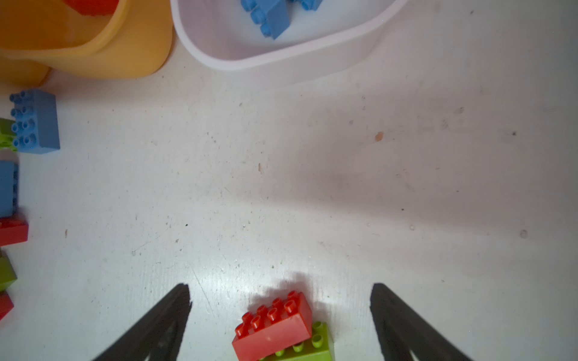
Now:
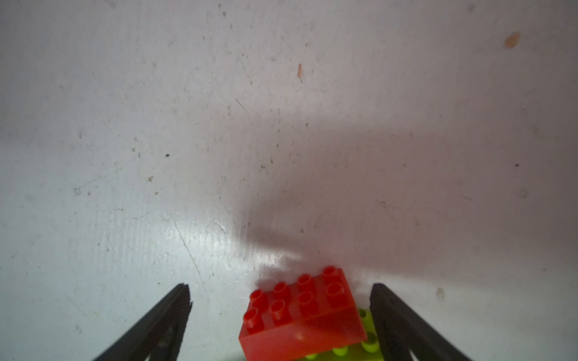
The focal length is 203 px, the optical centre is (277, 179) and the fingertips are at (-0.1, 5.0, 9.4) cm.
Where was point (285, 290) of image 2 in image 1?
[264, 309]
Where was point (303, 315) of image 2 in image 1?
[271, 324]
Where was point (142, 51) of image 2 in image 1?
[171, 166]
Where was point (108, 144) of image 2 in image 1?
[152, 221]
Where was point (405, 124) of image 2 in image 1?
[326, 191]
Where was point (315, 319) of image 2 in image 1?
[278, 325]
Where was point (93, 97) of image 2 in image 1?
[144, 194]
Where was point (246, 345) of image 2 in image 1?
[237, 348]
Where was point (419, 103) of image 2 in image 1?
[332, 178]
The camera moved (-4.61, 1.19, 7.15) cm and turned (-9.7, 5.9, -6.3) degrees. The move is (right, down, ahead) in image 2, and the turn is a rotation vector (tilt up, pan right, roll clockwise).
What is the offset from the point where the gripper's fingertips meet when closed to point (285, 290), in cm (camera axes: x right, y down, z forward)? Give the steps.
Match in image 1: (264, 309)
Lens distortion: small
Without the rotation = (264, 309) rotated by (9.7, -5.9, 6.3) degrees = (233, 263)
Disparity in x = 233 - 285 = -52 px
Pixels from centre = 233 - 277 = -44 px
Depth = (focal length * move right - pixels from centre * move ahead) / disparity = (203 * (-4.61) - (-44) * 7.15) / (-52) = (-935.83 - (-314.6)) / (-52) = -621.23 / (-52) = 11.9 cm
Right of the camera ~ 0.5 cm
Down from the camera ~ 6.1 cm
Offset = (right, down, depth) - fingertips = (0.5, 6.1, 11.9) - (-0.1, 5.0, 9.4) = (0.6, 1.1, 2.5) cm
Between the fingers? no
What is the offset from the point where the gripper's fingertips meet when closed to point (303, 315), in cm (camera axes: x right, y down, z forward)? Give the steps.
Match in image 1: (271, 324)
Lens distortion: small
Without the rotation = (271, 324) rotated by (9.7, -5.9, 6.3) degrees = (239, 276)
Disparity in x = 239 - 303 = -64 px
Pixels from centre = 239 - 277 = -38 px
Depth = (focal length * move right - pixels from centre * move ahead) / disparity = (203 * (-4.61) - (-38) * 7.15) / (-64) = (-935.83 - (-271.7)) / (-64) = -664.13 / (-64) = 10.4 cm
Right of the camera ~ 1.3 cm
Down from the camera ~ 6.6 cm
Offset = (right, down, depth) - fingertips = (1.3, 6.6, 10.4) - (-0.1, 5.0, 9.4) = (1.4, 1.6, 1.0) cm
Between the fingers? maybe
